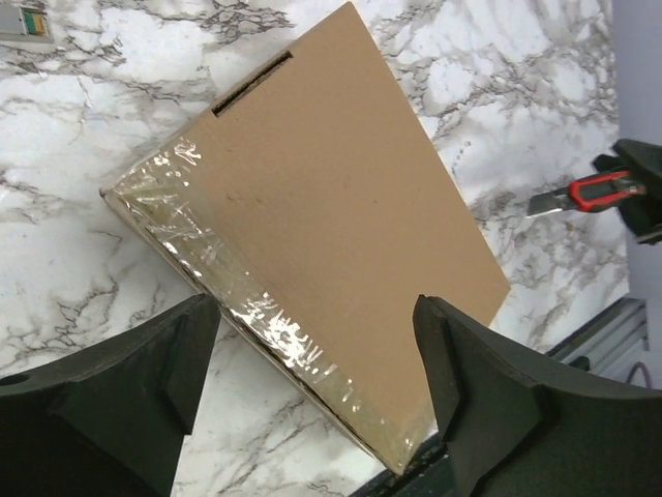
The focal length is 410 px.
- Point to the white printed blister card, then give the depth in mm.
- This photo doesn't show any white printed blister card.
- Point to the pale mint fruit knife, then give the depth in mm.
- No pale mint fruit knife in view, so I can't say.
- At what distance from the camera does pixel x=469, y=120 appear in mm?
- 410mm.
